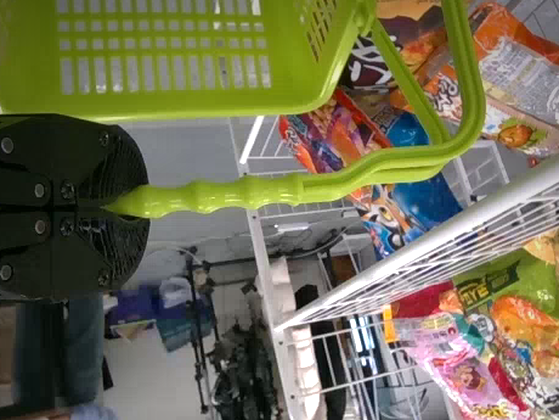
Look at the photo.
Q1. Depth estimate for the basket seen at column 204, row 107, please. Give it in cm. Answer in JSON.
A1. {"value_cm": 31.8}

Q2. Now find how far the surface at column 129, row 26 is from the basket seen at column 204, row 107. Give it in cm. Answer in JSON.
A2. {"value_cm": 8.0}

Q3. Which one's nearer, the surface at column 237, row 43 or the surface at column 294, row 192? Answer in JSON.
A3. {"value": "surface at column 294, row 192"}

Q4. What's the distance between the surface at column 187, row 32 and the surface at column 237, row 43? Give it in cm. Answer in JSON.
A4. {"value_cm": 3.6}

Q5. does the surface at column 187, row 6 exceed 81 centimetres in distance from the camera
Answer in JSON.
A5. {"value": false}

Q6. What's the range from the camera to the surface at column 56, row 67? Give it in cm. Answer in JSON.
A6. {"value_cm": 31.2}

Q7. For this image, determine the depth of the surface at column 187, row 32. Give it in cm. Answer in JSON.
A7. {"value_cm": 33.9}

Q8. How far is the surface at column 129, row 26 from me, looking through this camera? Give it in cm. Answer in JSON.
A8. {"value_cm": 33.2}

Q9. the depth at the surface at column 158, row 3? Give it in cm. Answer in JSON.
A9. {"value_cm": 34.2}

